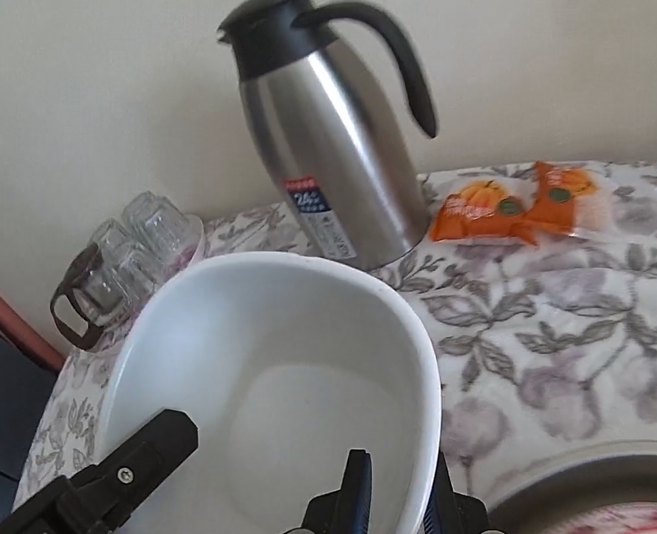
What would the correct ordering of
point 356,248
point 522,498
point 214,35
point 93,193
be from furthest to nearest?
point 93,193
point 214,35
point 356,248
point 522,498

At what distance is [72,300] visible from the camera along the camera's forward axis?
523 millimetres

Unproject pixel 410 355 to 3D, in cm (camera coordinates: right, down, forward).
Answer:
(2.0, 2.2, 9.6)

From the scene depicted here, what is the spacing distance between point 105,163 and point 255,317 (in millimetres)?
646

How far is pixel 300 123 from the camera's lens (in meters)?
0.317

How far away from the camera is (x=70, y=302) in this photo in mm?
527

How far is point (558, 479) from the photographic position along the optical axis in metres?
0.151

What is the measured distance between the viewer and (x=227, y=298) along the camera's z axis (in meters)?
0.142

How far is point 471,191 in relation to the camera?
354 mm

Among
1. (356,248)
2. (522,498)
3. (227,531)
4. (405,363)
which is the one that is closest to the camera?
(405,363)

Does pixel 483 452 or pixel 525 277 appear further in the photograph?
pixel 525 277

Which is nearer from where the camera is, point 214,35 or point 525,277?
point 525,277

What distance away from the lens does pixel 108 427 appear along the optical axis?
0.117 meters

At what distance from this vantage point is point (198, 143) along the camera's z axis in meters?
0.566

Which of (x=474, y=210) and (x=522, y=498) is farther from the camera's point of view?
(x=474, y=210)

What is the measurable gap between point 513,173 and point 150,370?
414mm

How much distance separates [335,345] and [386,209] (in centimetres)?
24.0

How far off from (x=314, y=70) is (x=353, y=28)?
0.519 ft

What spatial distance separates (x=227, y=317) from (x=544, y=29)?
0.425m

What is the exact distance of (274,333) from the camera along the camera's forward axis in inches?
6.03

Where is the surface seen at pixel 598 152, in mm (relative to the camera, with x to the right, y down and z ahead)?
(319, -162, 406)

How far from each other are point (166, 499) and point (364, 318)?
3.86 inches

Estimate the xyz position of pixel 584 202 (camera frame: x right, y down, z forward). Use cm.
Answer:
(21.4, -6.7, 29.5)
